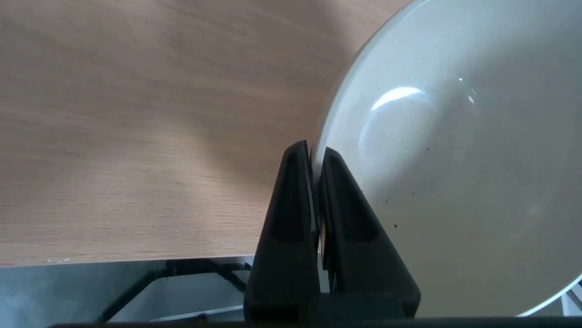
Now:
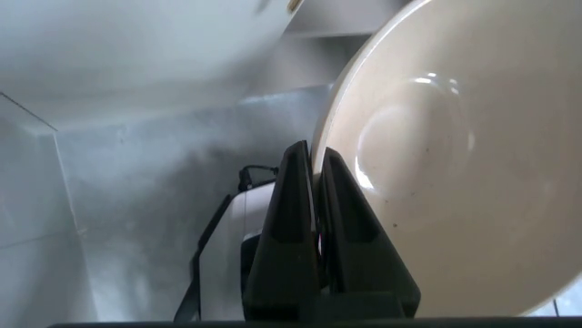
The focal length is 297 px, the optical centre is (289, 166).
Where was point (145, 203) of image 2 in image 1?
[61, 268]
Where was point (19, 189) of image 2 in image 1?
out of view
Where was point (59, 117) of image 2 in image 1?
out of view
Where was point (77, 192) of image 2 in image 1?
out of view
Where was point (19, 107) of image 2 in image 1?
out of view
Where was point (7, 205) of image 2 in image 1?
out of view
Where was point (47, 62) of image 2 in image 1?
out of view
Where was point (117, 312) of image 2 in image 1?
out of view
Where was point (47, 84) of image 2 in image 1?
out of view
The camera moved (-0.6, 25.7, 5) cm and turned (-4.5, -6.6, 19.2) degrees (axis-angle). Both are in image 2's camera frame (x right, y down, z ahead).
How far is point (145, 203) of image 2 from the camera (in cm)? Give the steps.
Match in image 1: (61, 268)
Lens distortion: small
Without the rotation = (61, 268) rotated by (4.5, 6.6, -19.2) degrees = (153, 294)
Parallax in y = 294 - 203 = 91 px
Pixels from centre = 294 - 166 = 128 px
Depth = (focal length × move down - pixels from centre × move ahead) / parallax = (297 × 25.7 - 128 × 5) / 91 = (7632.9 - 640) / 91 = 6992.9 / 91 = 76.8 cm
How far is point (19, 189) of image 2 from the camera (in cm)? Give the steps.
Match in image 1: out of view, so can't triangulate
Estimated depth ≈ 45.8 cm
